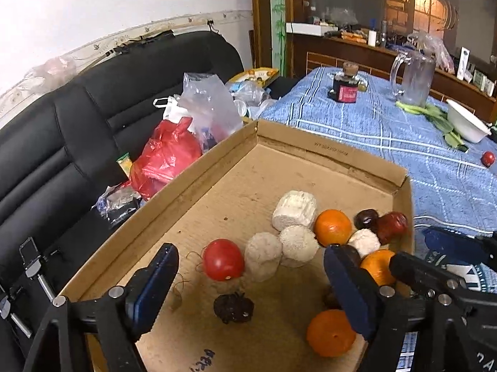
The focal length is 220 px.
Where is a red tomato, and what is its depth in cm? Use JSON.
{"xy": [223, 262], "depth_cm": 14.3}
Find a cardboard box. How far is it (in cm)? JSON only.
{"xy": [263, 366], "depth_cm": 11.0}
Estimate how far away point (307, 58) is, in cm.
109.4
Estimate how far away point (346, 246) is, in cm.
16.2
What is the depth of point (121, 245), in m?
0.146
